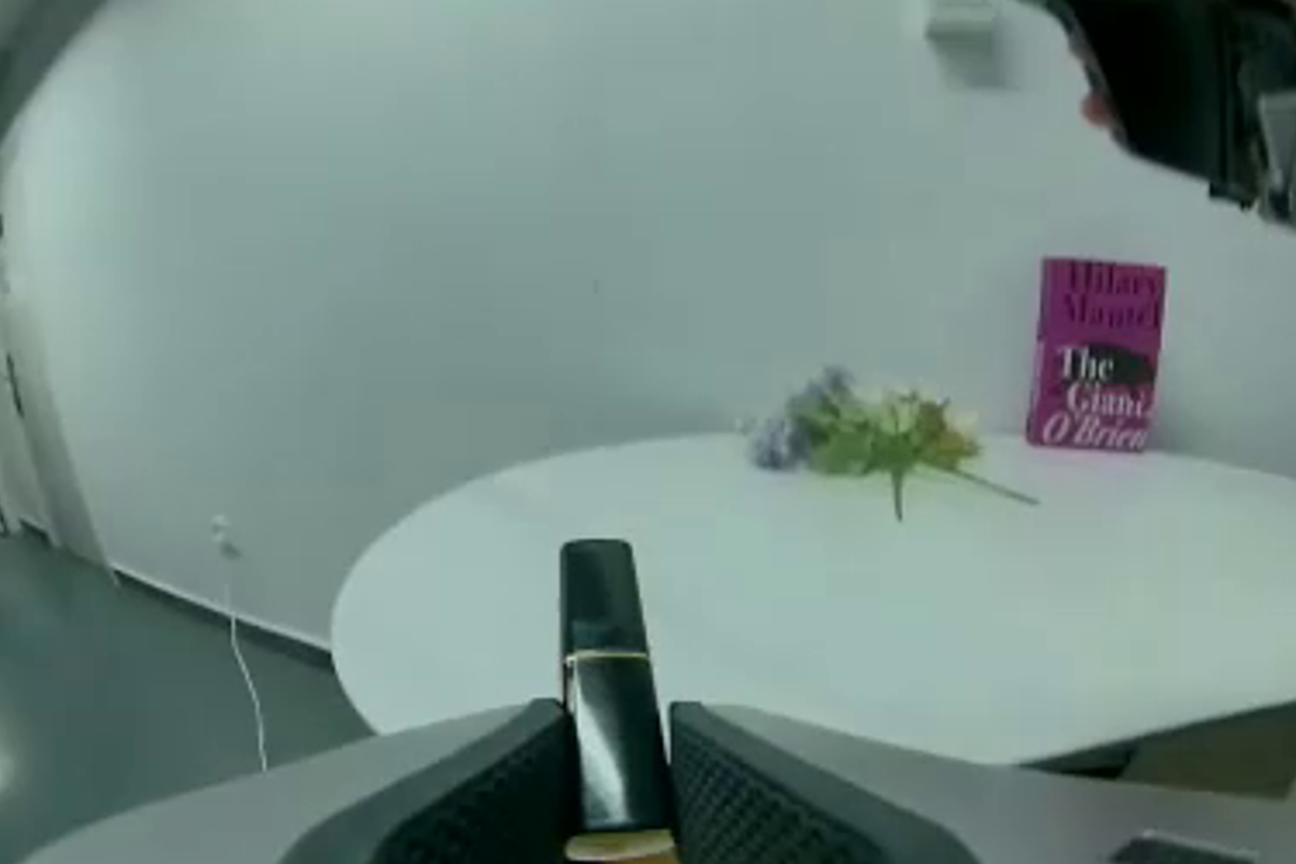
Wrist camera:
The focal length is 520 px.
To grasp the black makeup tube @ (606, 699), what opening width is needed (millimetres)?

Around 20mm

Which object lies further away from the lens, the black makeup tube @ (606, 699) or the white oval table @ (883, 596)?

The white oval table

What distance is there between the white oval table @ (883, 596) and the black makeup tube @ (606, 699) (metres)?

Around 0.290m

